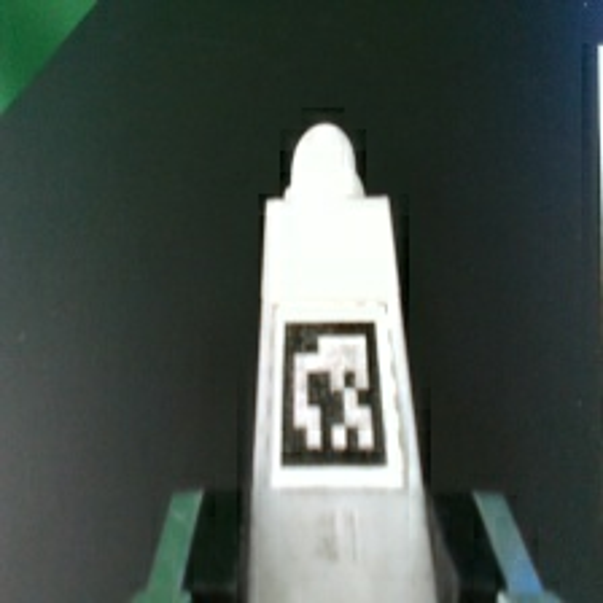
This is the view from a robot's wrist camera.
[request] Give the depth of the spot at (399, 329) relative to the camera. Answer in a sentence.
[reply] The spot at (399, 329) is at a depth of 8.8 cm.
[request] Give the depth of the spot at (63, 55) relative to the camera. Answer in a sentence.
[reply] The spot at (63, 55) is at a depth of 21.4 cm.
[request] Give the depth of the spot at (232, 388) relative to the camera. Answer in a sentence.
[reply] The spot at (232, 388) is at a depth of 12.7 cm.
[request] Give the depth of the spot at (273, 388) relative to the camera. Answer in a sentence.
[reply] The spot at (273, 388) is at a depth of 8.4 cm.
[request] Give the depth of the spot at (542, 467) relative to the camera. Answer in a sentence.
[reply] The spot at (542, 467) is at a depth of 10.9 cm.
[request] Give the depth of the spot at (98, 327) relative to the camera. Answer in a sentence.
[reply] The spot at (98, 327) is at a depth of 14.2 cm.
